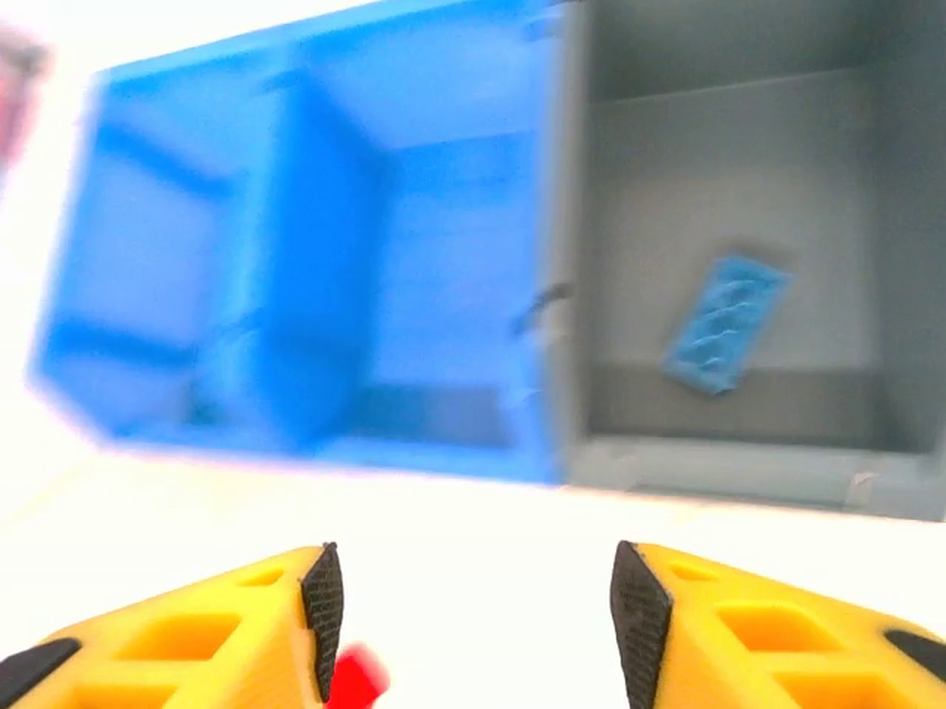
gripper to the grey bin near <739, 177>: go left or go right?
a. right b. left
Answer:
a
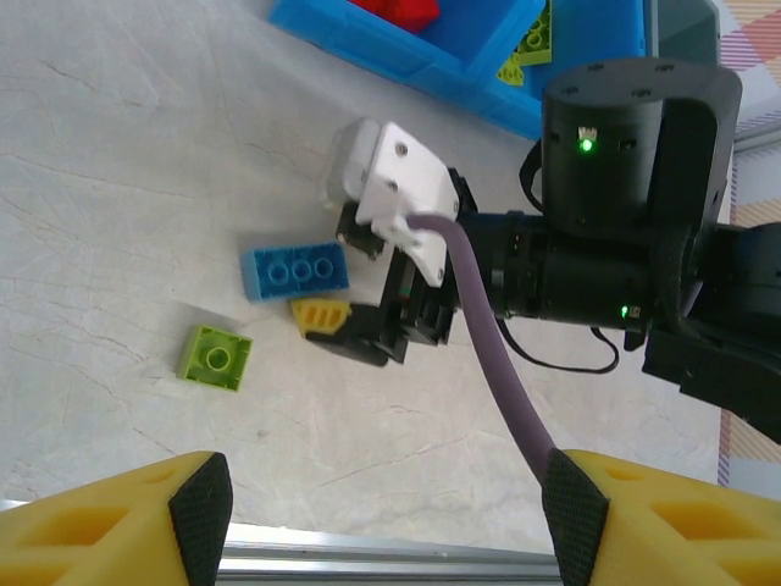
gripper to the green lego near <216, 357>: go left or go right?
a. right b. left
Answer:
b
